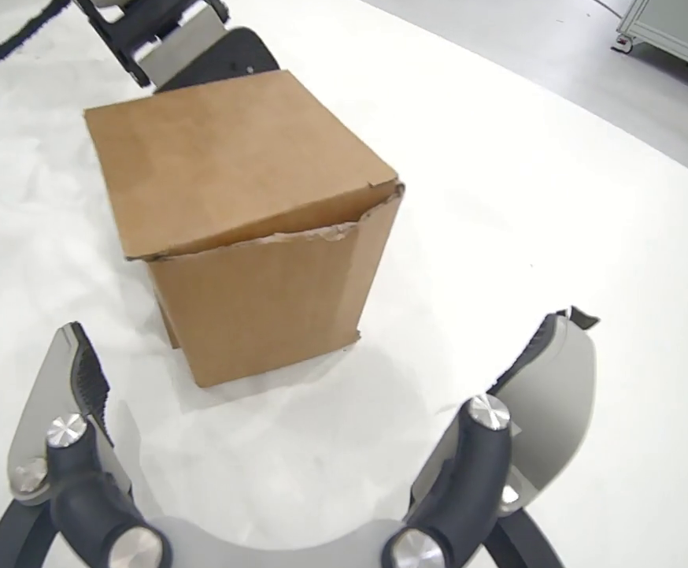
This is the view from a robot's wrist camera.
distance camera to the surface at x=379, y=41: 37.6 cm
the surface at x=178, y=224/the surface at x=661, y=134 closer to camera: the surface at x=178, y=224
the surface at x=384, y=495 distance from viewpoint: 14.1 cm
